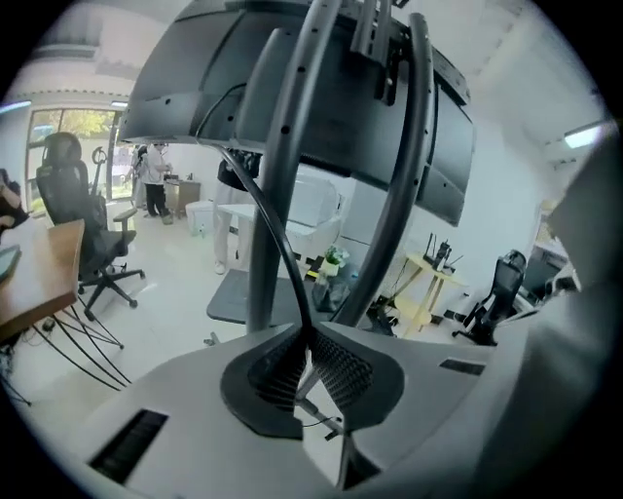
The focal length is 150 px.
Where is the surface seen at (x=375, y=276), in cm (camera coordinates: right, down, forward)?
(12.6, 5.7, 26.5)

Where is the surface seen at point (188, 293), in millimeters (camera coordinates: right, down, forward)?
(-1023, 399, 1007)

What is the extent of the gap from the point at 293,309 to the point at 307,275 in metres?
0.48

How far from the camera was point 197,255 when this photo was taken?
1.54 m

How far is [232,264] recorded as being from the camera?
1.65m

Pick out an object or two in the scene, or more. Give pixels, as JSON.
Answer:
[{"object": "stand", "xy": [268, 195]}, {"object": "cable", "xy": [285, 255]}]

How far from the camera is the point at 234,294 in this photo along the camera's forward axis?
1.272ft

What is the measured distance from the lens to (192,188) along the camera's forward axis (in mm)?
2360

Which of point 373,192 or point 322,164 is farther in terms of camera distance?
point 373,192

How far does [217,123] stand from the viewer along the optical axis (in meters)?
0.21

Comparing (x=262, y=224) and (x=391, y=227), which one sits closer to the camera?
(x=262, y=224)

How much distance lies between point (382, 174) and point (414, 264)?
1387 mm

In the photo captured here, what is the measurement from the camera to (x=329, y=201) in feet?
2.74

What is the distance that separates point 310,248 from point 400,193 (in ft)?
5.64

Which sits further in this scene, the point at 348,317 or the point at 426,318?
the point at 426,318

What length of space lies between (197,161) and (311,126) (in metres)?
3.47

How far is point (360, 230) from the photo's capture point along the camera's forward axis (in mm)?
1094

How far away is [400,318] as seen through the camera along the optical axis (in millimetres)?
1332
